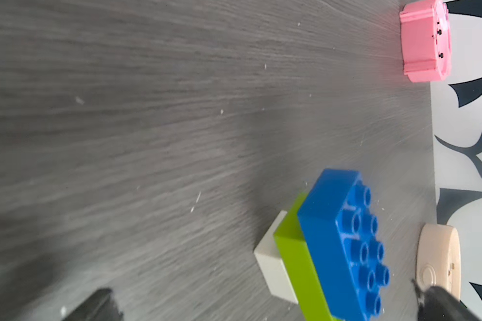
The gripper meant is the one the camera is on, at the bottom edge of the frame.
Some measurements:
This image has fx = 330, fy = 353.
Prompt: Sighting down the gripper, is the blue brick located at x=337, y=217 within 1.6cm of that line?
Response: no

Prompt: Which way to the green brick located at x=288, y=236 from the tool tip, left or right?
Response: Going by the photo, right.

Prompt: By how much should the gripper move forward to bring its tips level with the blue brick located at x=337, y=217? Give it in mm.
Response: Still 41mm.

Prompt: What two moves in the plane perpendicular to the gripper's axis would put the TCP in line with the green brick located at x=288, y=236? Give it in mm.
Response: It's 12mm right and 25mm down.

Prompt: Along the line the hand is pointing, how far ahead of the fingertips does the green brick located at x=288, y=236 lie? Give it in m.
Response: 0.052m along the approach axis.

